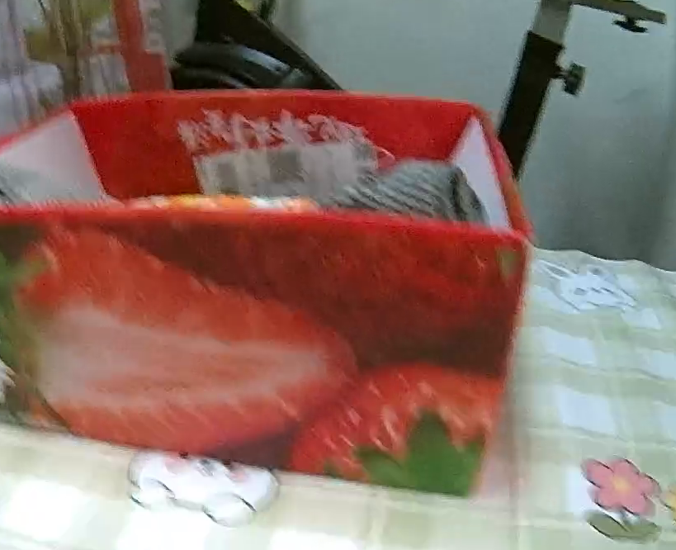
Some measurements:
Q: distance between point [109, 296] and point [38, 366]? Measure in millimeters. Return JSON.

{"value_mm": 66}

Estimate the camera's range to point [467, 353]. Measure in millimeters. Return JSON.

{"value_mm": 230}

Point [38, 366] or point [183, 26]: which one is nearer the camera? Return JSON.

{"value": "point [38, 366]"}

